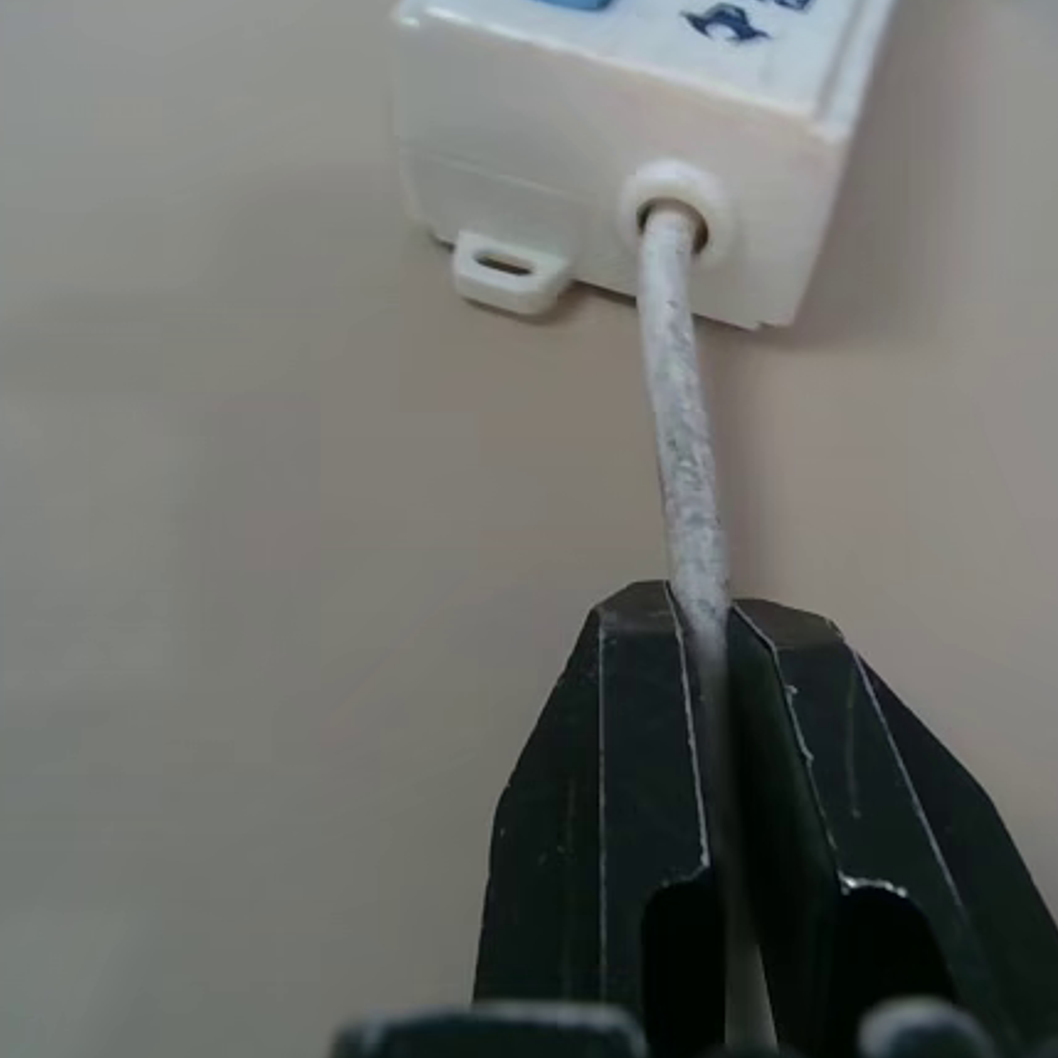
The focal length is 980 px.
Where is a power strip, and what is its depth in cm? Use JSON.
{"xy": [590, 80], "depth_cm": 12.3}
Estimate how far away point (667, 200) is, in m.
0.129
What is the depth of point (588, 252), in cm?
14.1
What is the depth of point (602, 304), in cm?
15.0
